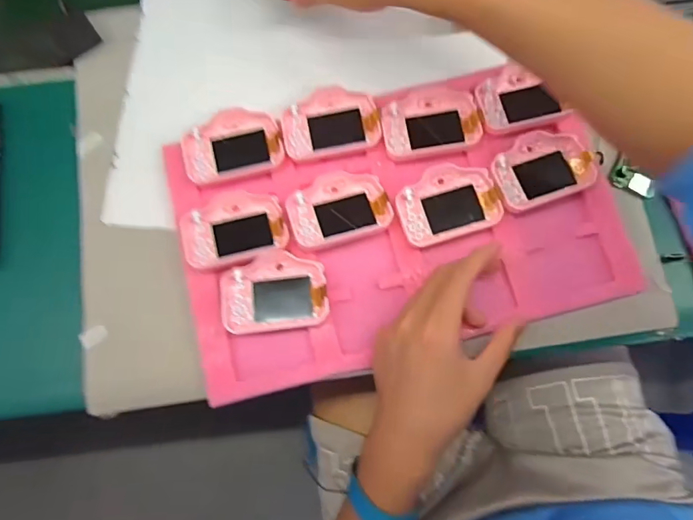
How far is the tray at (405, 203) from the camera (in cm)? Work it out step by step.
Edge pixels: (184, 267), (600, 163)
True span ≈ 36.3 cm
Span in the image = √((600 - 184)² + (267 - 163)²) = 429 px
Focal length ≈ 480 px
Distance = focal length · true span / span in the image = 480 · 36.3 / 429 = 40.6 cm
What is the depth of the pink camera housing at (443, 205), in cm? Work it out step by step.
Edge pixels: (398, 218), (496, 187)
True span ≈ 8.7 cm
Span in the image = √((496 - 398)² + (218 - 187)²) = 103 px
Distance = focal length · true span / span in the image = 480 · 8.7 / 103 = 40.5 cm
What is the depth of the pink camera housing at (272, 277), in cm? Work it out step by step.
Edge pixels: (220, 292), (327, 292)
True span ≈ 8.7 cm
Span in the image = 327 - 220 = 107 px
Distance = focal length · true span / span in the image = 480 · 8.7 / 107 = 39.0 cm
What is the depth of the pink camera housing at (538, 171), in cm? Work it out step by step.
Edge pixels: (497, 186), (594, 152)
True span ≈ 8.9 cm
Span in the image = √((594 - 497)² + (186 - 152)²) = 103 px
Distance = focal length · true span / span in the image = 480 · 8.9 / 103 = 41.5 cm
